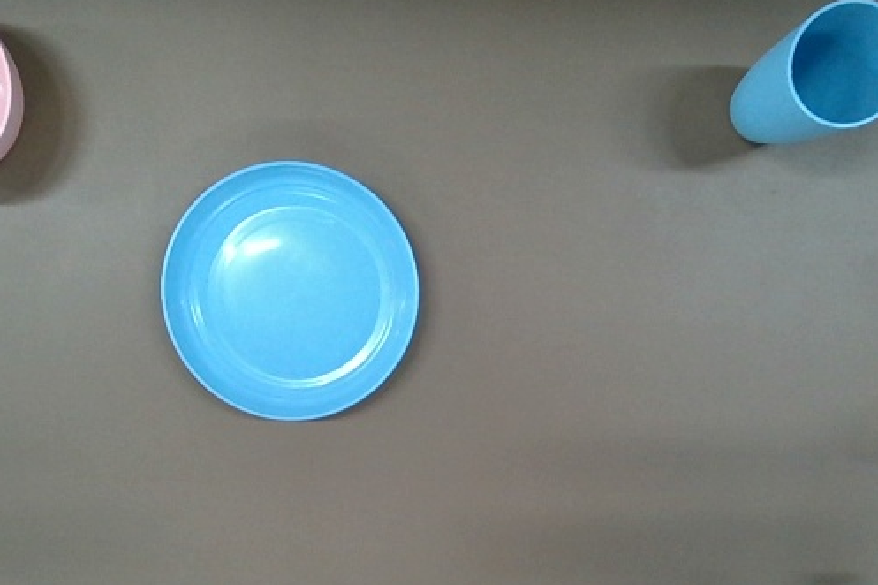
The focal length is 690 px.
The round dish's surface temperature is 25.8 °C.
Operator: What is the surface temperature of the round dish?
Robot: 25.8 °C
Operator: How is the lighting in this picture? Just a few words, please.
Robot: Dim overall, with soft shadows
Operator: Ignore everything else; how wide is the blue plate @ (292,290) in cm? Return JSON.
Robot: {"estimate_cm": 19.9}
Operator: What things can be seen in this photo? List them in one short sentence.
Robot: There is a blue plate, a blue cup and part of a pink object on a plain grey-brown surface.
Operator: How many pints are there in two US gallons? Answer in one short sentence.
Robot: There are 16 US pints in two US gallons.
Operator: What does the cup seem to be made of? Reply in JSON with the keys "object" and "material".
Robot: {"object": "cup", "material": "plastic"}
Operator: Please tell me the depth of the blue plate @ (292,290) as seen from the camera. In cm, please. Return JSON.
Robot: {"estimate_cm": 54.2}
